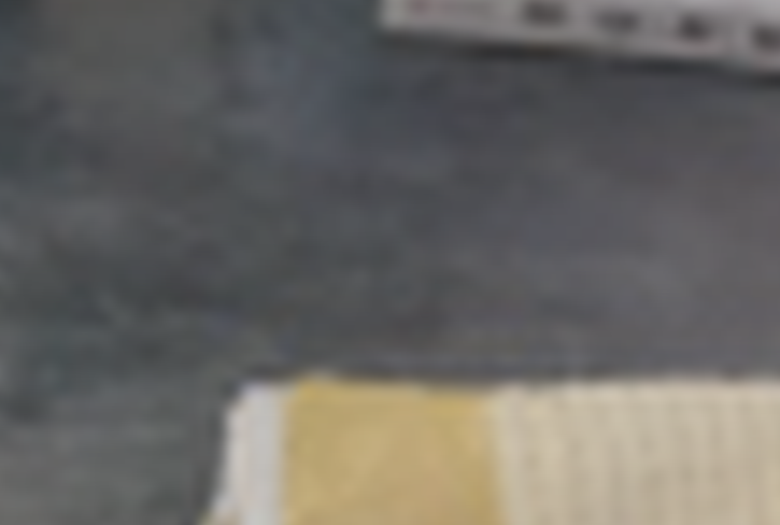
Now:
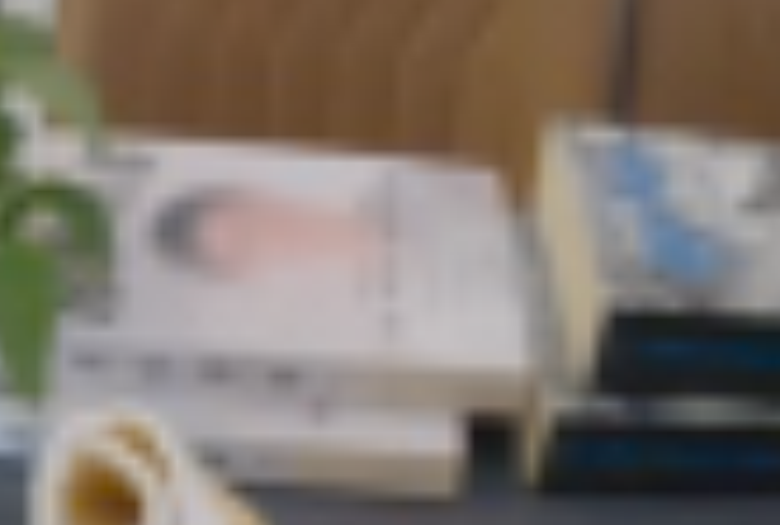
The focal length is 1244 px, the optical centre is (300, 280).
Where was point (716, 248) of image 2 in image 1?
out of view
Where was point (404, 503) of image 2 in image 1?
out of view
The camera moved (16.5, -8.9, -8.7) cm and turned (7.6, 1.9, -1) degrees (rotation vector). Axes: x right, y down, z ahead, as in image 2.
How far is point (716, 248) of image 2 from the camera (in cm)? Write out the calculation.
In image 1: out of view, so can't triangulate
Estimated depth ≈ 46.4 cm
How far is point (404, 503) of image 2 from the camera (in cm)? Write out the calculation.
In image 1: out of view, so can't triangulate
Estimated depth ≈ 46.1 cm
